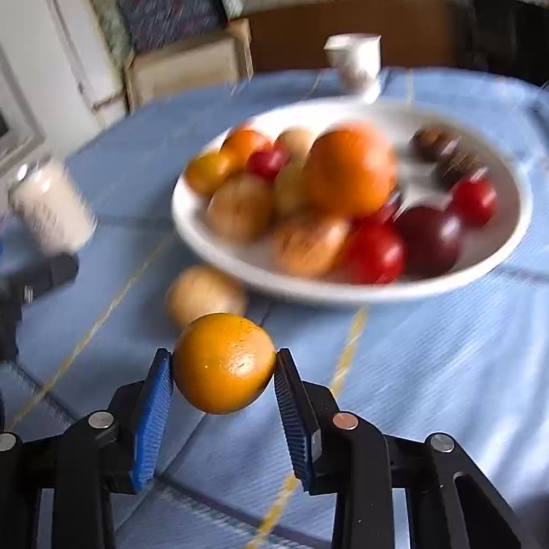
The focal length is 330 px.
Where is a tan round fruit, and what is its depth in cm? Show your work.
Position in the image: (204, 295)
Endpoints: (165, 303), (240, 285)
Apparent size = √((240 − 165)² + (303 − 285)²) = 77 px
Real size ≈ 4.1 cm
Distance from the camera = focal length × real size ÷ apparent size = 330 × 4.1 ÷ 77 = 17.6 cm
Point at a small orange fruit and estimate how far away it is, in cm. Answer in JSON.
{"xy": [224, 362], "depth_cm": 10.5}
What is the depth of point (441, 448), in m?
0.062
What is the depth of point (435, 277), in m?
0.145
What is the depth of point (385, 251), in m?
0.144
